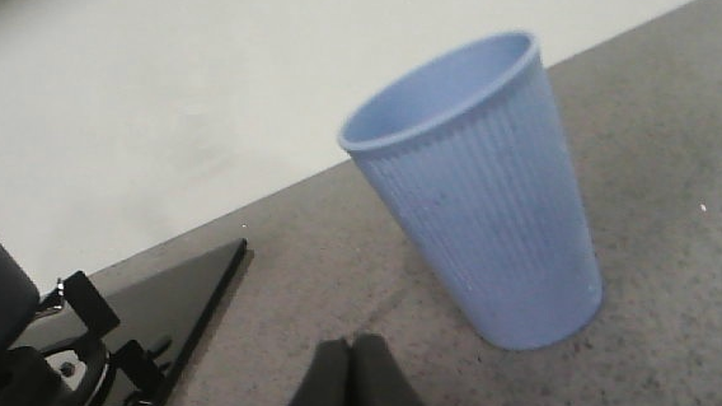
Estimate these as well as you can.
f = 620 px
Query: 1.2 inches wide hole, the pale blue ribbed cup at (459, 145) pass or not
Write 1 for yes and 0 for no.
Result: 0
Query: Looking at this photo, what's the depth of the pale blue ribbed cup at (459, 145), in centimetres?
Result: From where the picture was taken, the pale blue ribbed cup at (459, 145) is about 20.5 centimetres away.
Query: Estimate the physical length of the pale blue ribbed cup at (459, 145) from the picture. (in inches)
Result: The physical length of the pale blue ribbed cup at (459, 145) comes to roughly 4.9 inches.
